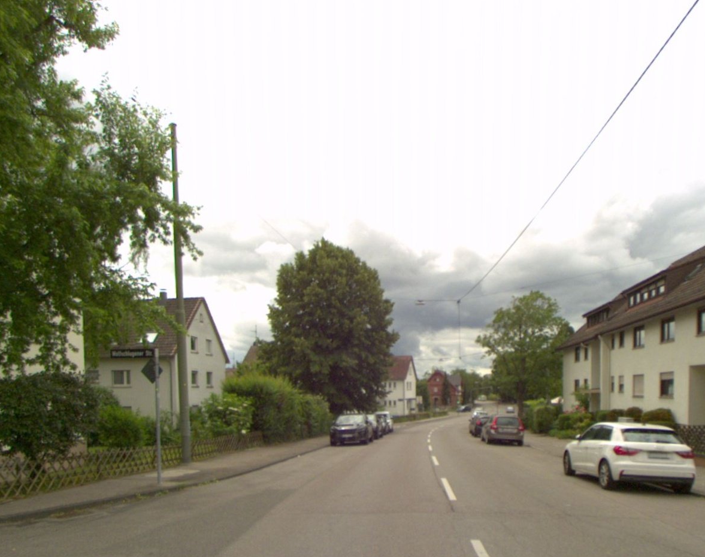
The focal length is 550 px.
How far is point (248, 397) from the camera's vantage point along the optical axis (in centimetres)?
2449

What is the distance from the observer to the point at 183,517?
848cm

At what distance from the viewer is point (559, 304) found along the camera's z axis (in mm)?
50594

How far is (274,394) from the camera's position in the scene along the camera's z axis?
24.9 metres

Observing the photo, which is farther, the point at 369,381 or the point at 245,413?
the point at 369,381

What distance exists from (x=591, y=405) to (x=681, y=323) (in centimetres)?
818

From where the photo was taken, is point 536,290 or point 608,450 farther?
point 536,290

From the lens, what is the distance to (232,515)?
27.9ft

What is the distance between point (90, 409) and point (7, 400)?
1933 mm

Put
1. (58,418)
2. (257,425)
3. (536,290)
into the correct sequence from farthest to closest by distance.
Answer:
(536,290), (257,425), (58,418)

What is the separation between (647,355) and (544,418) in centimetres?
995

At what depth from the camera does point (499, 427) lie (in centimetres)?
2558

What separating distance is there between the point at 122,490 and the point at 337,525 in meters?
5.93

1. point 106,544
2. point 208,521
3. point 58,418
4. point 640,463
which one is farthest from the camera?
point 58,418

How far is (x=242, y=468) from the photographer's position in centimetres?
1542

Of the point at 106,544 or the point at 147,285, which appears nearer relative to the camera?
the point at 106,544

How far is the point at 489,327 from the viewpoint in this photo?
172 ft

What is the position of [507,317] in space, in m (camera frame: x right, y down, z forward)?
(15.73, 3.92, 54.78)

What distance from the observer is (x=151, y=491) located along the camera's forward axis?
1119cm

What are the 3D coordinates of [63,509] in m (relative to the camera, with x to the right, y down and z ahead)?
(-5.14, 4.07, 9.32)

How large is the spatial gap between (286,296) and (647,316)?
26812 millimetres

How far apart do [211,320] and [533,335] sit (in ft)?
93.8

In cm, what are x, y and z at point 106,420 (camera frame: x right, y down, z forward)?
(-652, 378, 1445)
